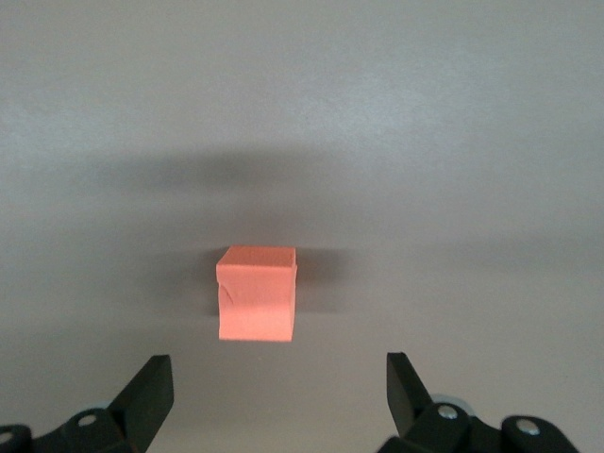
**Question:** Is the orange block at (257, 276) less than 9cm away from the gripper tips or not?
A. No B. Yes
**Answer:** A. No

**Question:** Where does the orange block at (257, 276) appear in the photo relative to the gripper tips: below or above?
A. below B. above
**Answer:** B. above

